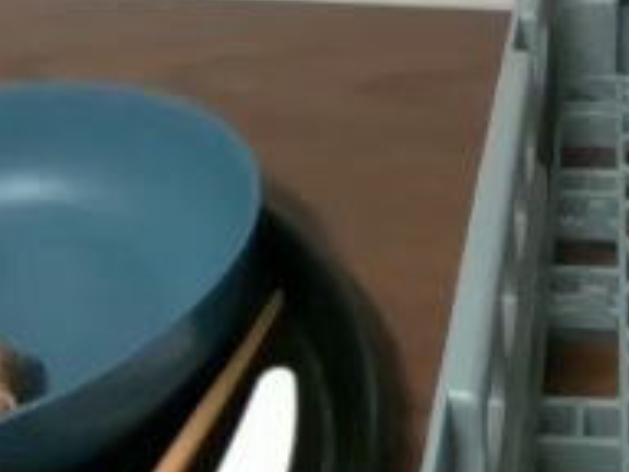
1. distance camera pixel 362,276
415 mm
2. quick check: pixel 57,57 or pixel 230,293 closer to cam?
pixel 230,293
3. how far apart pixel 57,57 and pixel 607,227
335 mm
4. Figure out the depth difference between pixel 339,14 and the closer pixel 552,453
321 mm
5. In this image, is pixel 515,198 over 200 mm away from the camera? Answer yes or no.
yes
